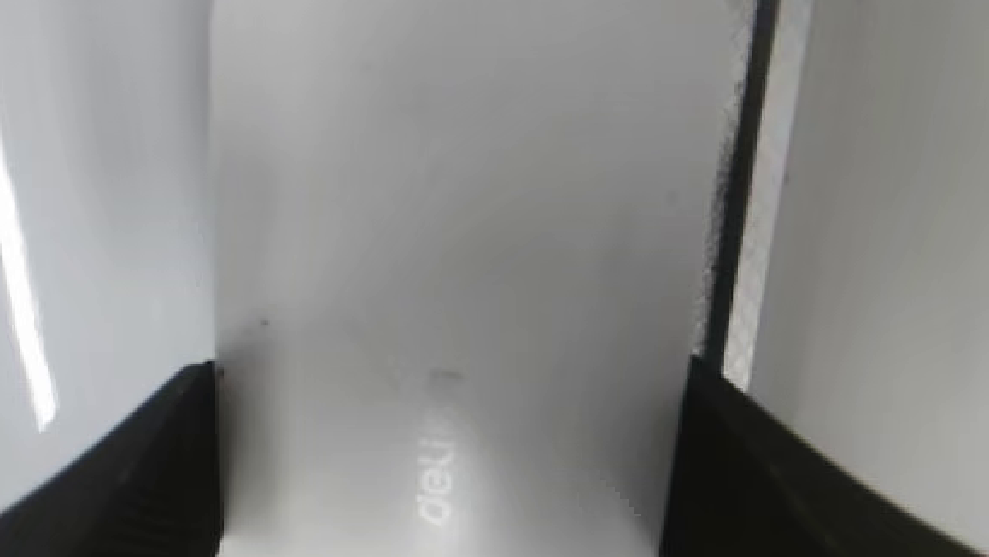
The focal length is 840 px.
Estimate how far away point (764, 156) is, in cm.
13.0
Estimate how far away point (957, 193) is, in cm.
13.8
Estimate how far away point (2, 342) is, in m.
0.16
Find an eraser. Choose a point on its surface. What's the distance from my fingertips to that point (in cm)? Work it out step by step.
Where the fingertips would meet: at (438, 414), depth ≈ 12.1 cm
Eraser: at (460, 304), depth ≈ 10.7 cm
Forward = object depth − fingertip depth = 10.7 − 12.1 = -1.4 cm
Right of the fingertips ≈ 0.3 cm
Down from the fingertips ≈ -1.7 cm
Total distance = √(forward² + right² + down²) = √((-1.4)² + 0.3² + (-1.7)²) = 2.2 cm
